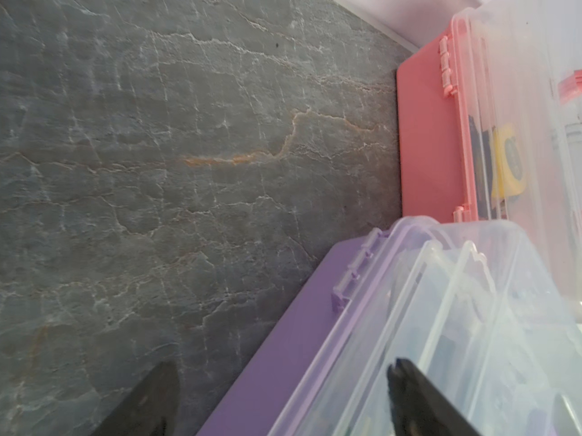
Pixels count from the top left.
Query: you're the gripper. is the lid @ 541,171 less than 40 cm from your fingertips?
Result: yes
